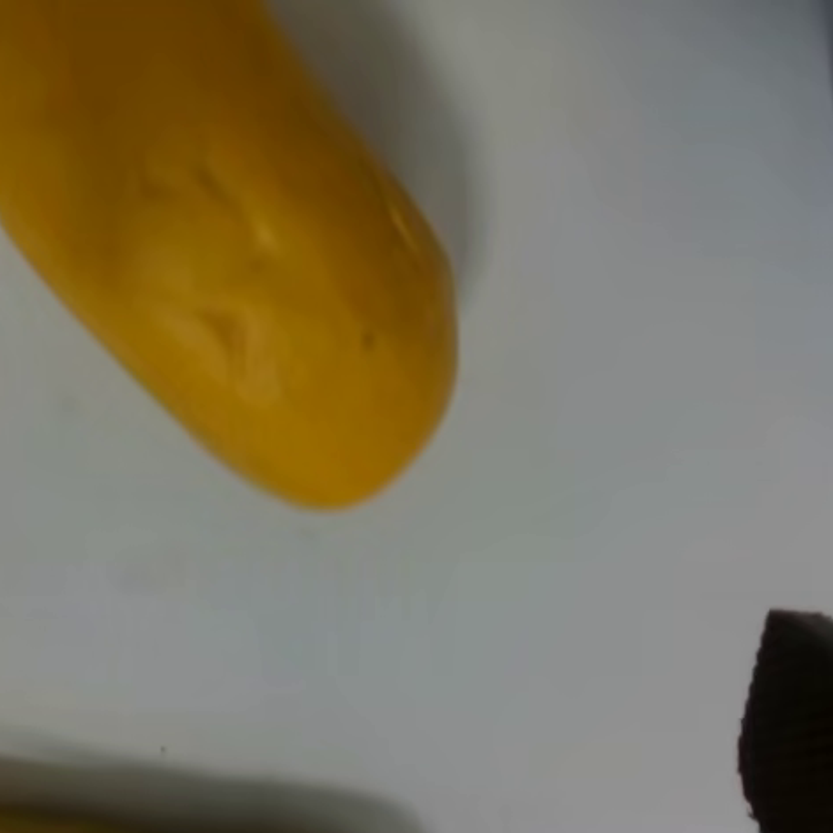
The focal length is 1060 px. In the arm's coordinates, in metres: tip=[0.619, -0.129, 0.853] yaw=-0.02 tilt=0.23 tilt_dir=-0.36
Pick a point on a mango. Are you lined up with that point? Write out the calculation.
Mango: at (174, 172)
Going straight down, the gripper lands at: (242, 449)
Gap right in the image ≈ -0.008 m
Gap up in the image ≈ 0.045 m
Image right, in the arm's axes = (cos(yaw), sin(yaw)) = (cos(-0.02), sin(-0.02)) = (1.000, -0.020)
Image up, in the arm's axes = (-sin(yaw), cos(yaw)) = (0.020, 1.000)
Move = gap right · image right + gap up · image up = -0.008 · (1.000, -0.020) + 0.045 · (0.020, 1.000) = (-0.007, 0.045) m
New position = tip + move = (0.619, -0.129) + (-0.007, 0.045) = (0.612, -0.084) m
Distance to move = √((-0.007)² + 0.045²) = 0.046 m
Lined up (within 0.02 m)? 0.046 ≥ 0.02, so no
